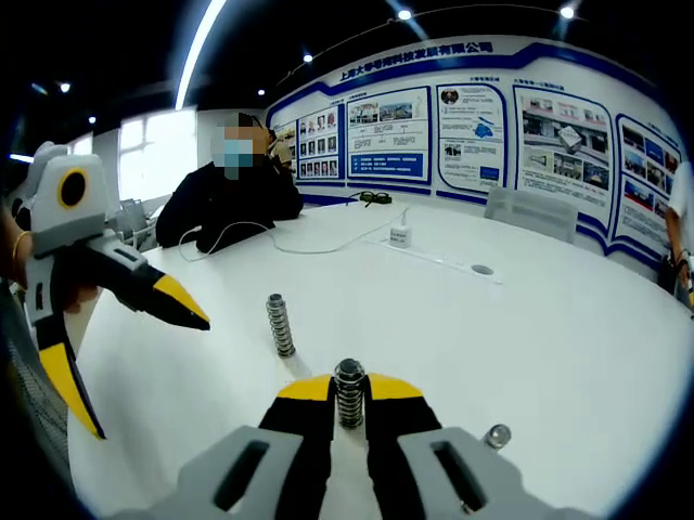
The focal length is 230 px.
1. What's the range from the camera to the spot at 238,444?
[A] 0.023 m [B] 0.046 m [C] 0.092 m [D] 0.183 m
B
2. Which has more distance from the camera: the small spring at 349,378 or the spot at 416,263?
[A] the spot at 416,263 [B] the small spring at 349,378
A
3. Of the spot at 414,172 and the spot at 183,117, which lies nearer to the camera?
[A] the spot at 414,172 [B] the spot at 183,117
A
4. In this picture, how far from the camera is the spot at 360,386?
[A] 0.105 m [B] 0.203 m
A
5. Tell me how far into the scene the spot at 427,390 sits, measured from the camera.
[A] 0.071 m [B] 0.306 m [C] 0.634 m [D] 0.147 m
D
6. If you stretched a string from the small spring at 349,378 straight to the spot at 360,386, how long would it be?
0.008 m
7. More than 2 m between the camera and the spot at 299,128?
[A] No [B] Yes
B
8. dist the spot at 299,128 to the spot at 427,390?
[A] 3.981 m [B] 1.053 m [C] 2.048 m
A
